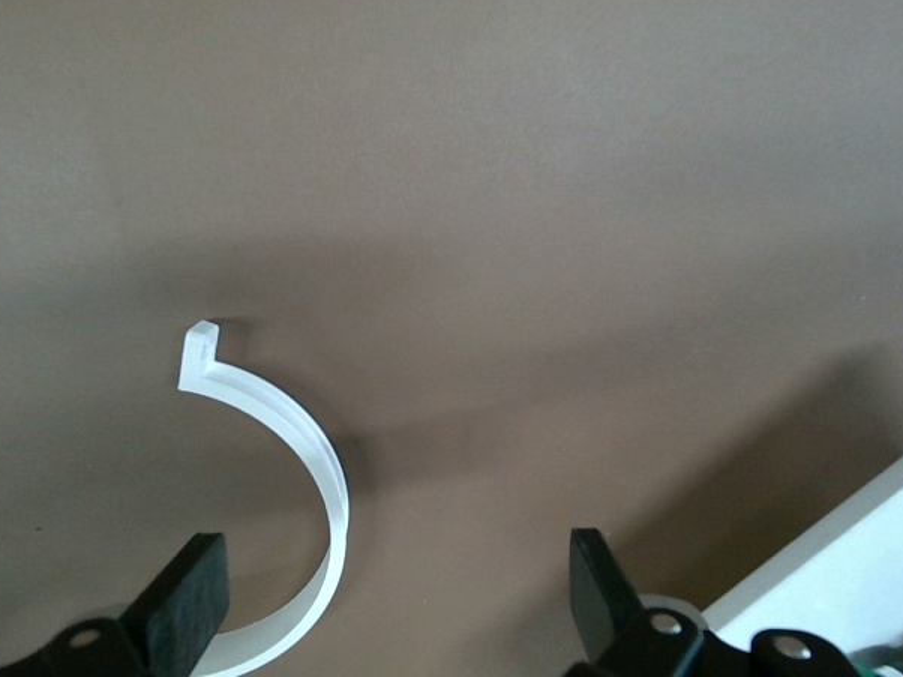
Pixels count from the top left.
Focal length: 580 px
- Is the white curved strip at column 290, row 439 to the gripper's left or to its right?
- Left.
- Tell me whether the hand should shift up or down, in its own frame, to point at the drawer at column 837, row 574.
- Down.
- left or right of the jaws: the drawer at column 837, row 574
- Right.
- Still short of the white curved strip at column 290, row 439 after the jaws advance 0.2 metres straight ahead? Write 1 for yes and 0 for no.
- 0
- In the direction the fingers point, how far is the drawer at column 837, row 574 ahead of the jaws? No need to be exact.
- ~0.06 metres.
